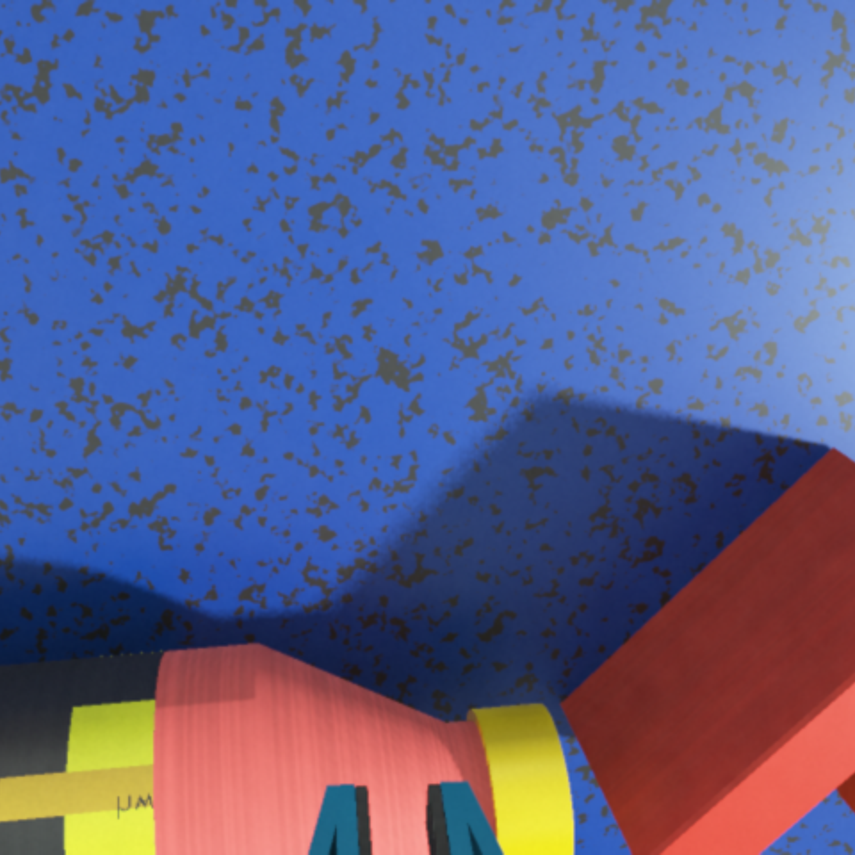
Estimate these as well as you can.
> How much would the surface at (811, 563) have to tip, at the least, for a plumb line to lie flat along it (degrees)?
About 0°.
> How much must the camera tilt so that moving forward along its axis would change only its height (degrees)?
About 21°.
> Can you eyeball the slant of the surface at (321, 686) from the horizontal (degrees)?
About 85°.
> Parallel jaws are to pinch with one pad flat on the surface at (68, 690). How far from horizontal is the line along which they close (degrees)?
About 2°.
